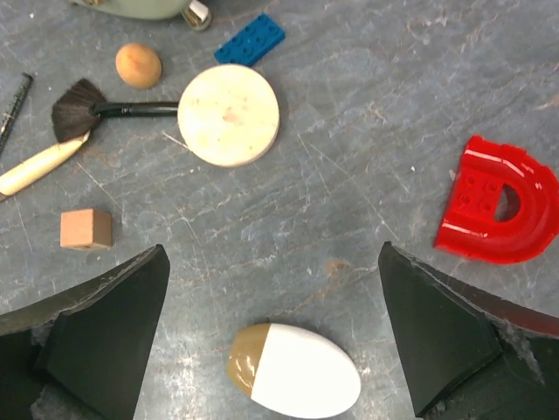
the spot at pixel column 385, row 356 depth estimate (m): 0.291
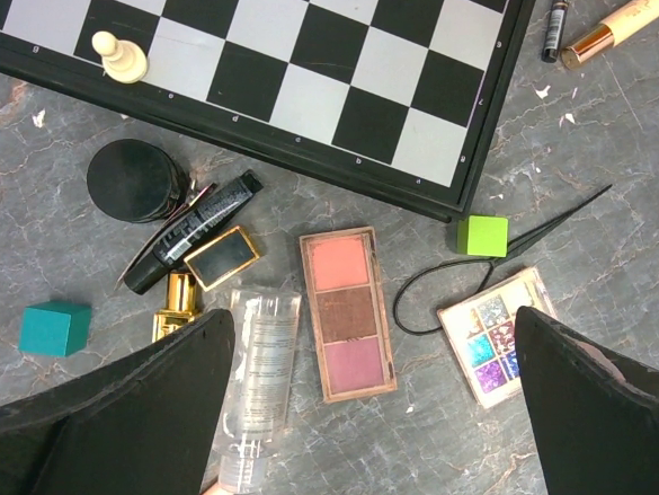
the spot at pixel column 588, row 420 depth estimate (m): 0.090
